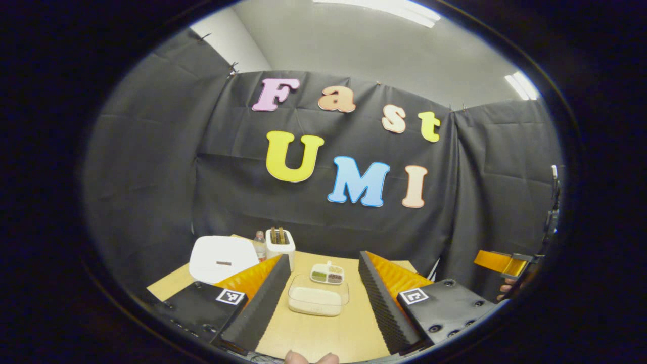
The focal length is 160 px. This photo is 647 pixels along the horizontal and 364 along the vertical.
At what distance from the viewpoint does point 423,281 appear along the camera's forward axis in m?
0.074

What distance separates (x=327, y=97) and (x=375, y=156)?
0.470m

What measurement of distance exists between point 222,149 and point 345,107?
75.2 cm

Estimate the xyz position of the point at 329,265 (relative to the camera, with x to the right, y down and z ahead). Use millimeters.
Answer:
(30, 488, 766)

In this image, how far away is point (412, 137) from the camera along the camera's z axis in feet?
2.689

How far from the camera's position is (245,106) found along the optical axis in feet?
2.611

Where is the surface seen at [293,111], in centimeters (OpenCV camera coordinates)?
(-16.5, -46.1, 80.1)

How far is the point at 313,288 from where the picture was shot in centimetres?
58.4

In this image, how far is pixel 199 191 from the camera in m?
0.767

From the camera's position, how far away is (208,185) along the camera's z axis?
2.533 feet

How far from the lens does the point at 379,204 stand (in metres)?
0.821

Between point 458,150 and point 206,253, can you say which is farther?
point 458,150

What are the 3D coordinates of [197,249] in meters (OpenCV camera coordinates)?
(-0.378, 0.221, 0.337)

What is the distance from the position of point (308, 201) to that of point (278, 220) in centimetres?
19.6

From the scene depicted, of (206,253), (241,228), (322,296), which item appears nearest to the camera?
(206,253)

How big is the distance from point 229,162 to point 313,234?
0.644 m

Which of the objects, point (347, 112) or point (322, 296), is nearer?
point (322, 296)

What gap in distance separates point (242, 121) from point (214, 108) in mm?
311

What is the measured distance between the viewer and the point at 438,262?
824mm

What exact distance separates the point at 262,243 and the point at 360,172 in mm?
622

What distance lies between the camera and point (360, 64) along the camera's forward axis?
1132mm

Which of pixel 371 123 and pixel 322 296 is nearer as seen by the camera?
pixel 322 296

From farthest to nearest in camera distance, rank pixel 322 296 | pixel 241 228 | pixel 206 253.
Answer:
pixel 241 228
pixel 322 296
pixel 206 253
